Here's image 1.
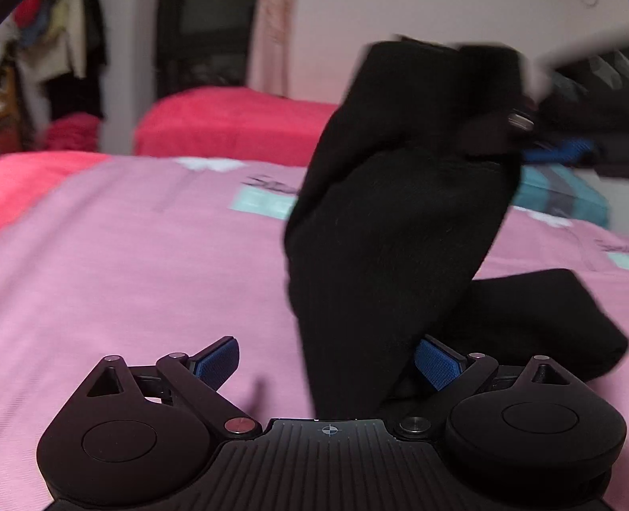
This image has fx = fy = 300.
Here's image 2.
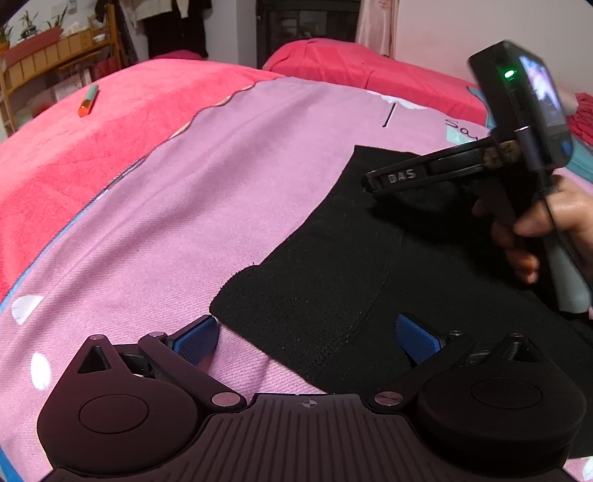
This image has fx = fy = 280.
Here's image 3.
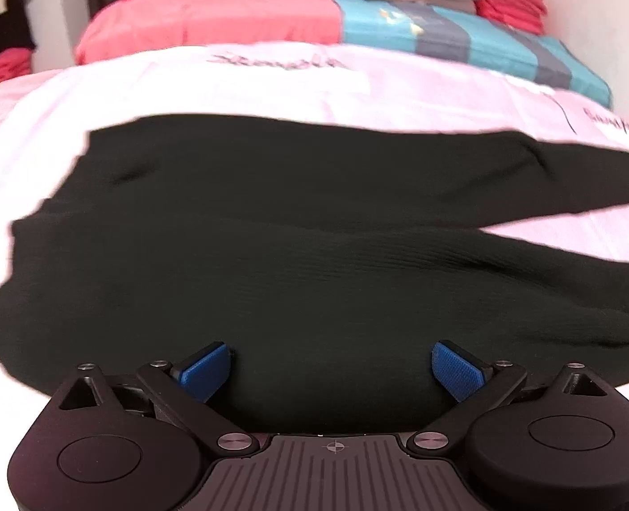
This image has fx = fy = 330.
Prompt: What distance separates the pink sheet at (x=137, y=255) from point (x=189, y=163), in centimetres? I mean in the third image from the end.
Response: 22.2 centimeters

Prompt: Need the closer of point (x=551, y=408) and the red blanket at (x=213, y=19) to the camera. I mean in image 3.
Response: Point (x=551, y=408)

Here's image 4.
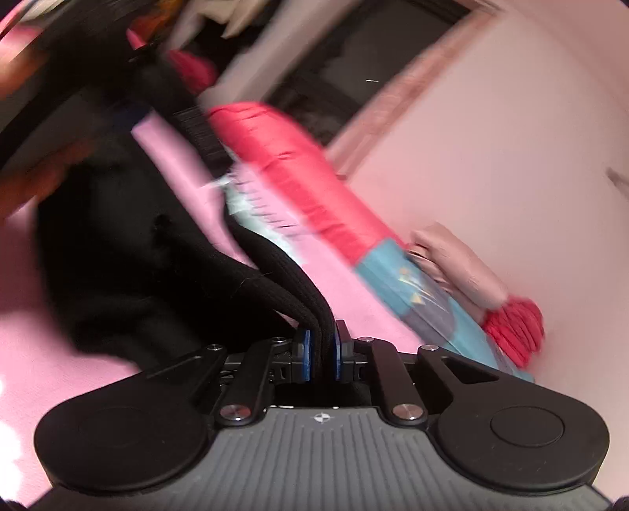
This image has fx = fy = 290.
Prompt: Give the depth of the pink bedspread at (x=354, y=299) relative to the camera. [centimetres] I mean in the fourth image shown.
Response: 37.7 centimeters

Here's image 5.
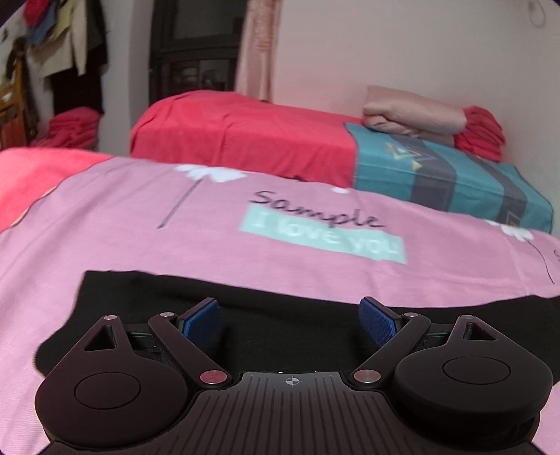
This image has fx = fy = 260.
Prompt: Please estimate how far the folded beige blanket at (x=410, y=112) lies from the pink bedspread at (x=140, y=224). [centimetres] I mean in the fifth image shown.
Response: 107.7 centimeters

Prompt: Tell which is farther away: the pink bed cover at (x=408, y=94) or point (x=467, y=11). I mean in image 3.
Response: Point (x=467, y=11)

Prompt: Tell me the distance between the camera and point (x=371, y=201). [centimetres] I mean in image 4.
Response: 151.2 centimeters

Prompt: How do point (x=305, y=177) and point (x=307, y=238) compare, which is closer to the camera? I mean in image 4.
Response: Point (x=307, y=238)

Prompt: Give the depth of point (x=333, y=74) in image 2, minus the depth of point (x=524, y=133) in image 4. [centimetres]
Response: -39.0 centimeters

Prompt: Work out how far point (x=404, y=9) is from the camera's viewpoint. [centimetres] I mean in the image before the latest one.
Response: 151.5 centimeters

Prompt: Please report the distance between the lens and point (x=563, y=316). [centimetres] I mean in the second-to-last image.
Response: 115.2 centimeters

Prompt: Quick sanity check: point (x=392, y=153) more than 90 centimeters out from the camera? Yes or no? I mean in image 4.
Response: Yes

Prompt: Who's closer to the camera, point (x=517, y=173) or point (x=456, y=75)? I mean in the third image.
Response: Point (x=517, y=173)

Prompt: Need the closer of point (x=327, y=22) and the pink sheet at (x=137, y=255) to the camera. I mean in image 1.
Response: The pink sheet at (x=137, y=255)

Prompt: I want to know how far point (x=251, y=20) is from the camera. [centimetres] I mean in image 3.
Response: 68.8 centimeters

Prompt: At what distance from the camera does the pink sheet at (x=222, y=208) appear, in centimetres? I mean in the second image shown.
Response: 22.1 centimeters

